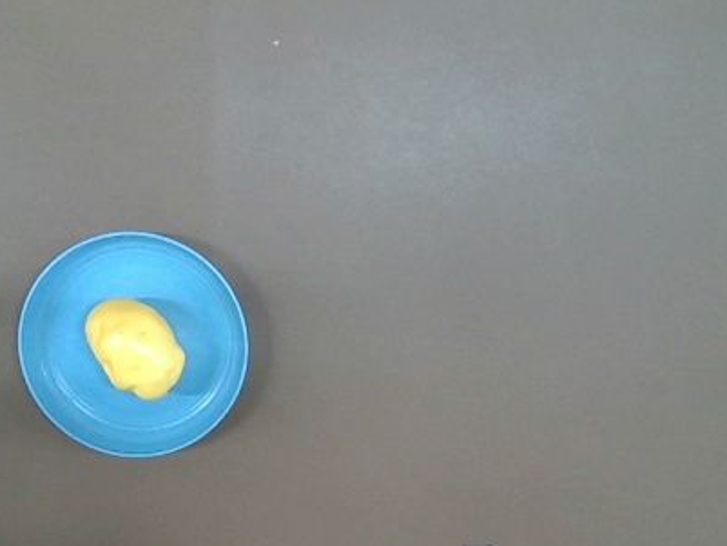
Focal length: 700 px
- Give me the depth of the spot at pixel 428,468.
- around 64.2 centimetres
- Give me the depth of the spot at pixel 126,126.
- around 58.4 centimetres
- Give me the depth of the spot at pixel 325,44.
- around 59.1 centimetres
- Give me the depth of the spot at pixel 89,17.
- around 57.2 centimetres
